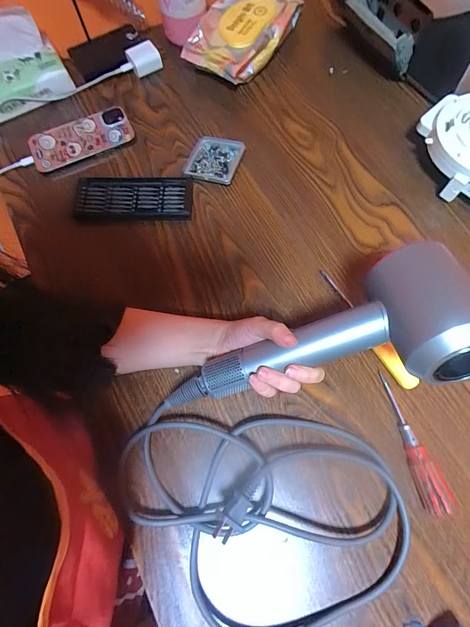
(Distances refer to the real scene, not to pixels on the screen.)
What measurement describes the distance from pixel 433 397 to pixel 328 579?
212mm

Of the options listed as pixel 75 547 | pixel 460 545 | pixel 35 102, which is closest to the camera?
pixel 75 547

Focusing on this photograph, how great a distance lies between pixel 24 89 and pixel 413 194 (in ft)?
1.934

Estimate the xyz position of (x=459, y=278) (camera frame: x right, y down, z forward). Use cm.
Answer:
(19.1, -2.9, 28.2)

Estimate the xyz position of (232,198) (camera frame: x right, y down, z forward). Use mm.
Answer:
(-3, -162, 466)

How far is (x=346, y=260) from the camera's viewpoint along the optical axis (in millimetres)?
418

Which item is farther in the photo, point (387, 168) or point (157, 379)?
point (387, 168)

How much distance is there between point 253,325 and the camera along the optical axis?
0.317 m

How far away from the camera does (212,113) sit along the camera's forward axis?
535 millimetres

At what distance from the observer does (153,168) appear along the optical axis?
49.2cm

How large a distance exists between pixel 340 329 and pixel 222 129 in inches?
15.28

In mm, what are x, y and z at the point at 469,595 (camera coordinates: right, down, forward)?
(216, 259, 304)

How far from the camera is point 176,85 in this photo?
565 mm

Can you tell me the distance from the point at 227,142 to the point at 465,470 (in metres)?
0.494

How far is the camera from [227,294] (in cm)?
41.3

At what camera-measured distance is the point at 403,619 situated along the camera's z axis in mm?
301

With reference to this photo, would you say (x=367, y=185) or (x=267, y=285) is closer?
(x=267, y=285)

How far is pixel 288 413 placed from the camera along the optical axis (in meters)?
0.363

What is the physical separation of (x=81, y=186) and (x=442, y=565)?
1.963 ft

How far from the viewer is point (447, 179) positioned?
16.41 inches

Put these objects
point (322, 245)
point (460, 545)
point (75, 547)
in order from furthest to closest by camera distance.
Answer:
1. point (322, 245)
2. point (460, 545)
3. point (75, 547)

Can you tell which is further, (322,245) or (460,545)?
(322,245)

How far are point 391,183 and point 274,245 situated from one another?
0.189 m
